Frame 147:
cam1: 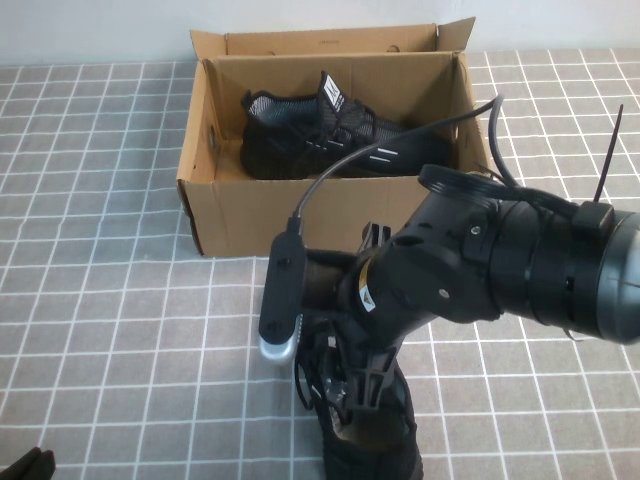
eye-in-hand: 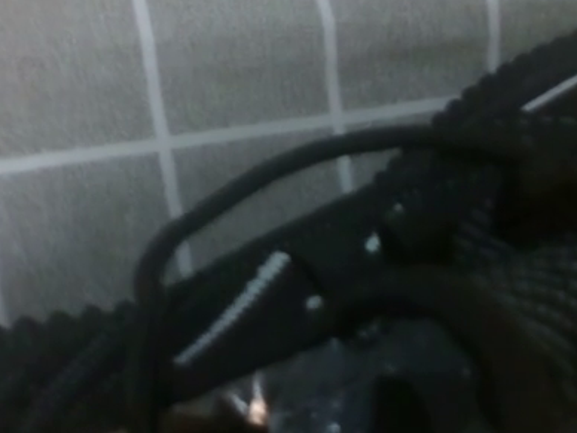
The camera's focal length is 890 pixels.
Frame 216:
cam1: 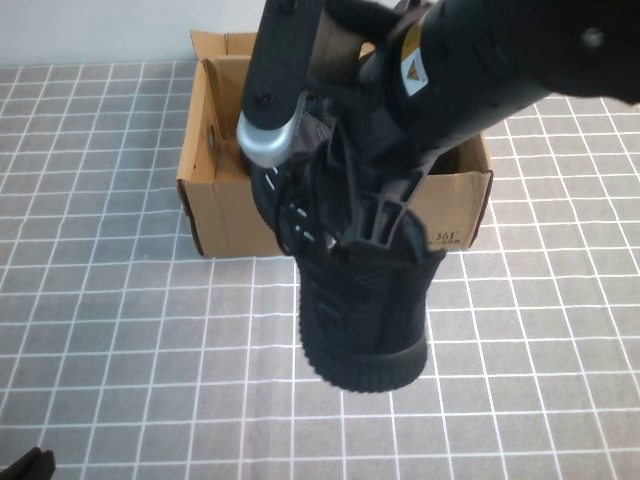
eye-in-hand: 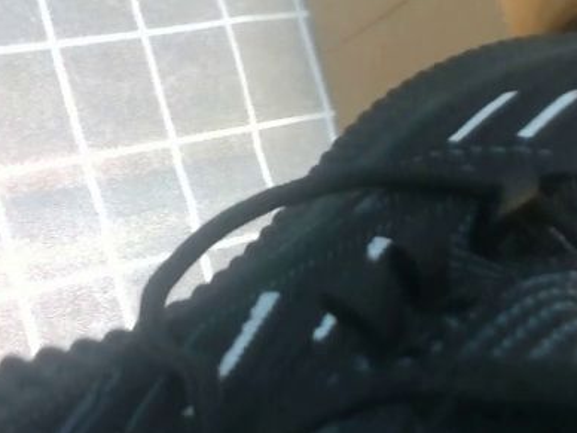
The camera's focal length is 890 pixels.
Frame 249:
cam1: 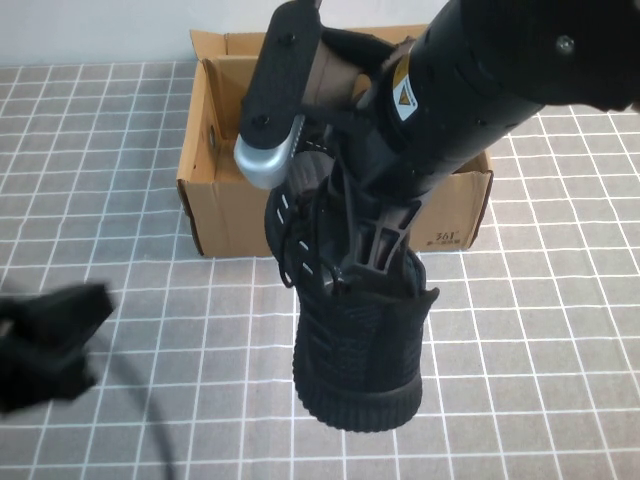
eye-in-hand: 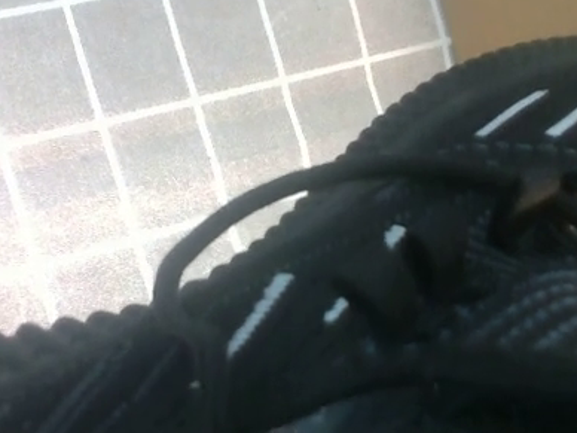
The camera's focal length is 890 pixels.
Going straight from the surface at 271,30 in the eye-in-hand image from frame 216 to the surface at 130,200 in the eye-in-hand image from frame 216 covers 107 millimeters.
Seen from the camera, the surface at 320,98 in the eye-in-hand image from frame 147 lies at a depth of 197 millimeters.
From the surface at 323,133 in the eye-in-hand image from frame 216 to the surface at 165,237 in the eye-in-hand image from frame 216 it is 93 millimeters.
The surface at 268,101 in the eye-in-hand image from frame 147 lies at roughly 193 millimeters from the camera.
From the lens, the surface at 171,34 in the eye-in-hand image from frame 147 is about 187 millimeters away.
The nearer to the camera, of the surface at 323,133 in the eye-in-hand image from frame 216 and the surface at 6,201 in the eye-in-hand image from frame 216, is the surface at 6,201 in the eye-in-hand image from frame 216.
